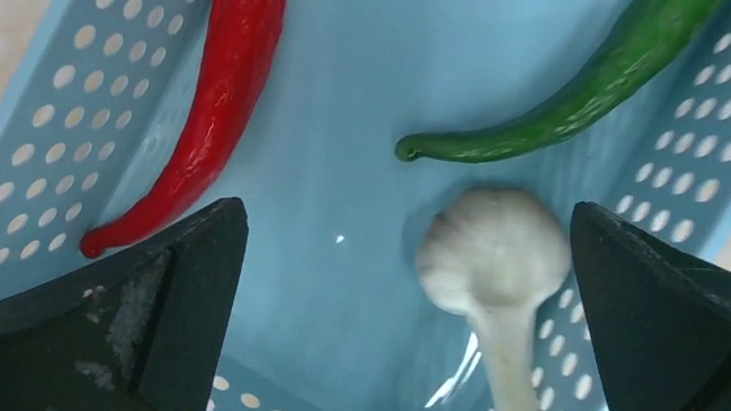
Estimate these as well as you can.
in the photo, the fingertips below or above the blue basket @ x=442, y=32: below
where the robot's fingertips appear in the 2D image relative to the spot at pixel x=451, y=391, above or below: above
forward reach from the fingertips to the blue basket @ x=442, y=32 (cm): 11
